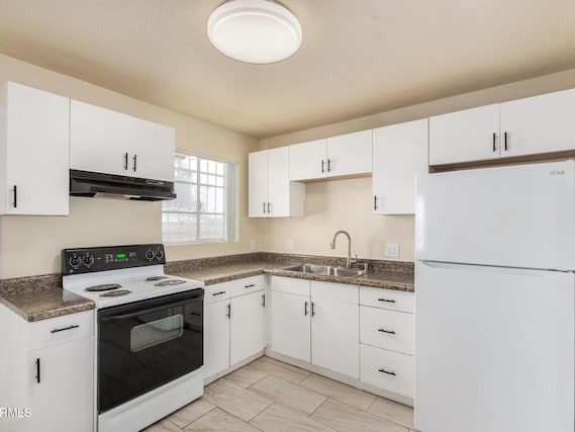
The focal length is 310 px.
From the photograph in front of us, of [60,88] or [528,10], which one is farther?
[60,88]

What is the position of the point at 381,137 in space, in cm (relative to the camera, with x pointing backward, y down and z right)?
(-271, -69, 82)

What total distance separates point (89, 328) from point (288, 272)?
1.65 m

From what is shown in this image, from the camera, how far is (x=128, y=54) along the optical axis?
1.98m

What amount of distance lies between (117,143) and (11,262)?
1.04m

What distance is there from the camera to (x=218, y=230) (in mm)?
3549

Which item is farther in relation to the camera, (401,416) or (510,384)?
(401,416)

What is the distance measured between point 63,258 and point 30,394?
2.92 ft

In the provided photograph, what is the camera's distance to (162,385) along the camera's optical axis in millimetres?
2110

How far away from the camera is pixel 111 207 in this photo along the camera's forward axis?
252 centimetres

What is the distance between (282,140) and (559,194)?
277cm

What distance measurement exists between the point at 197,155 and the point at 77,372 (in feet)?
7.02

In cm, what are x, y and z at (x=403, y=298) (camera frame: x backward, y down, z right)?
(-234, 62, 87)

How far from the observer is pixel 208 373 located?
2.58 metres

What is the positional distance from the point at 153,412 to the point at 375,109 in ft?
10.0

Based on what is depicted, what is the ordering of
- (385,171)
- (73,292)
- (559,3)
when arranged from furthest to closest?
1. (385,171)
2. (73,292)
3. (559,3)

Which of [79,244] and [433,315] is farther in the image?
[79,244]

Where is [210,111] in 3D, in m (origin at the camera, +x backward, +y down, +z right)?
(-3.01, -1.02, -0.75)

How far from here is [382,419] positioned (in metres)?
2.18

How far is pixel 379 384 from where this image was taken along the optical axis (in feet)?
8.01

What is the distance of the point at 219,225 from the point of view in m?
3.56

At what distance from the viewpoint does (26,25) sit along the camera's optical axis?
5.57 ft

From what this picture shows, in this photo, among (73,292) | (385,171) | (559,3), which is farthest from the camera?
(385,171)
